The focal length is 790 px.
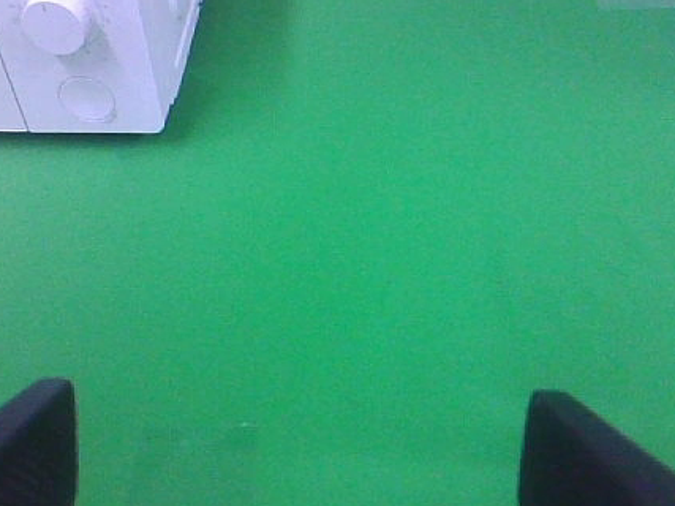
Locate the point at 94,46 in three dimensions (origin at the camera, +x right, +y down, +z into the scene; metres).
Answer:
(-0.145, -0.123, 0.464)

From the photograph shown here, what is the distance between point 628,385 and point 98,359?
10.96 inches

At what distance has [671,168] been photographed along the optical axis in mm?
527

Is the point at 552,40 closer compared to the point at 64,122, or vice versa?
the point at 64,122

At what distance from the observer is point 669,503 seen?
0.093m

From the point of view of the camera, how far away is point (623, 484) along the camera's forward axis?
9.9 cm

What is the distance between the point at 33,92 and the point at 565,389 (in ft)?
1.180

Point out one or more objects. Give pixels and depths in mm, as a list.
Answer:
- microwave [8,2]: 441 mm

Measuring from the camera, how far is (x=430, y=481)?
0.382 metres

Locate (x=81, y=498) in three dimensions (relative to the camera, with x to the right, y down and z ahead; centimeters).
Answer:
(-12.1, 11.6, 37.4)

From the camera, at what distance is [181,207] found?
0.497 meters

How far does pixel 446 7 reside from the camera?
2.140 ft

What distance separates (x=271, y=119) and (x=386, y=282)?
6.50 inches

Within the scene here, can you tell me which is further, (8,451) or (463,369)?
(463,369)

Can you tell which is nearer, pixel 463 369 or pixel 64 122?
pixel 463 369

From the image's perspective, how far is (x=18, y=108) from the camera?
50.0 cm

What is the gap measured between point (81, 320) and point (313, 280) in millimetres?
133

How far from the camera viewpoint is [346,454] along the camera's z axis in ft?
1.278
